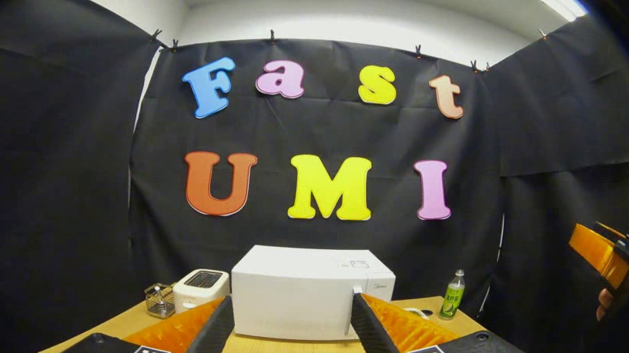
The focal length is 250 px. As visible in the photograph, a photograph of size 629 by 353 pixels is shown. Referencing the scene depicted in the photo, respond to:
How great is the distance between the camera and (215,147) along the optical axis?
38.79 inches

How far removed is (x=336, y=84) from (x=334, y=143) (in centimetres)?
31.9

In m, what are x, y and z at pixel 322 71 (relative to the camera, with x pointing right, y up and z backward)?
(0.047, 0.563, -1.062)

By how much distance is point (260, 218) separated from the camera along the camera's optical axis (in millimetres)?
958

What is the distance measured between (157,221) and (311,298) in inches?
29.82

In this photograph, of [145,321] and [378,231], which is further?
[378,231]

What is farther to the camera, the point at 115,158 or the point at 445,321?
the point at 115,158

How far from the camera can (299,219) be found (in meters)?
0.973

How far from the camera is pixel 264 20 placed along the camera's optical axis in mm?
1149

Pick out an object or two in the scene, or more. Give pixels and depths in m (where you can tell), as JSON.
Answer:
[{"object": "small wire basket", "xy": [159, 301]}, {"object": "green bottle", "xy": [453, 295], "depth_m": 0.591}, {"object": "white microwave", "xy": [307, 291], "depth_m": 0.509}, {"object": "white toaster", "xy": [200, 288], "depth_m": 0.534}]

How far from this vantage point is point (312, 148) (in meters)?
1.027

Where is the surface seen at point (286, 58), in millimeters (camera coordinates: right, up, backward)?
(-126, 658, -1067)

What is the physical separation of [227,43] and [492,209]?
62.89 inches

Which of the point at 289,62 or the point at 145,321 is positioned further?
the point at 289,62

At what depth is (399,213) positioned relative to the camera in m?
0.964

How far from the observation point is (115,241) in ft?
2.424

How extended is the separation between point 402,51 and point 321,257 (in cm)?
120.8

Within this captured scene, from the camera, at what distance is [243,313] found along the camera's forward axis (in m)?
0.498
